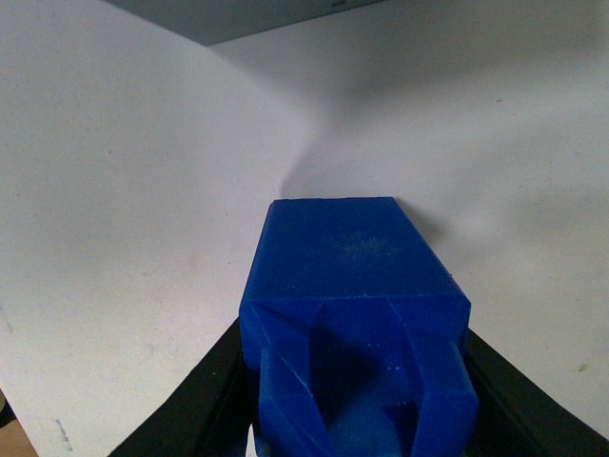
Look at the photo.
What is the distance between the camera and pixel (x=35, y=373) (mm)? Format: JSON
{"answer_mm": 169}

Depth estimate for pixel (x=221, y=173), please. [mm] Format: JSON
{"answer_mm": 137}

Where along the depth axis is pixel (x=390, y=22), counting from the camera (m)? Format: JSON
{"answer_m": 0.120}

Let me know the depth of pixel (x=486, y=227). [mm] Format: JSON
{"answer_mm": 146}

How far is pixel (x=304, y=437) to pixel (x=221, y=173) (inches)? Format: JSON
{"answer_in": 3.8}

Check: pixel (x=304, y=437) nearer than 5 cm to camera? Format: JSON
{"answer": false}

